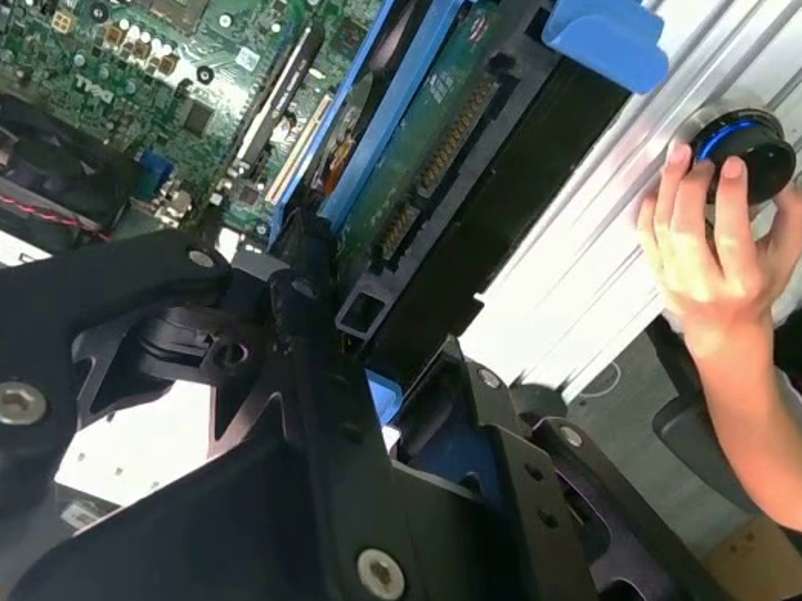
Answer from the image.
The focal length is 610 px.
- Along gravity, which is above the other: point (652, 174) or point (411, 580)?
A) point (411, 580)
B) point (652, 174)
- A) point (411, 580)
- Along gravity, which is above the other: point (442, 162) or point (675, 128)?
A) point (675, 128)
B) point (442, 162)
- B) point (442, 162)
